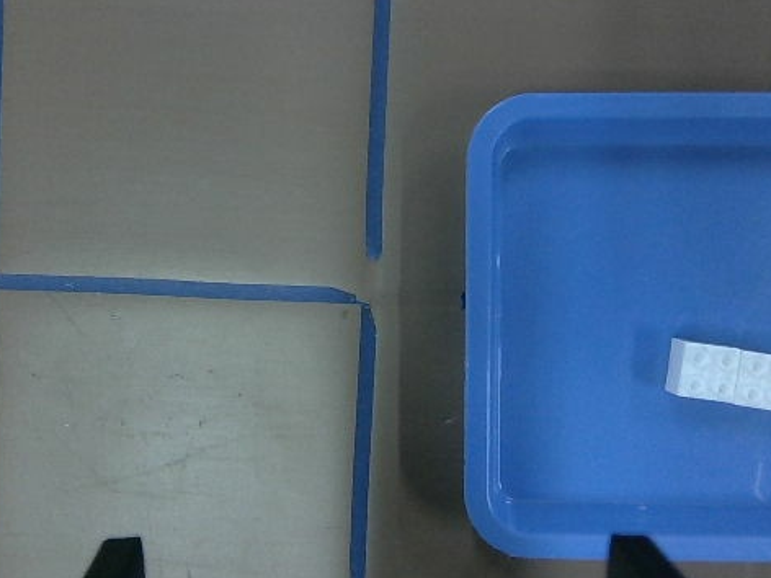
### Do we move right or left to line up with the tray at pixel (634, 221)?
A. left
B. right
B

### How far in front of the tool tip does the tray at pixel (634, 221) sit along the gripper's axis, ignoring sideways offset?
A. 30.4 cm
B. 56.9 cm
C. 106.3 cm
A

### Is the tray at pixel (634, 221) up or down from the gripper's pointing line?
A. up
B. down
A

